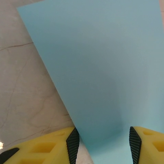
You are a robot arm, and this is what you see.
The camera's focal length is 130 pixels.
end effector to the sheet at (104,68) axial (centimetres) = 2
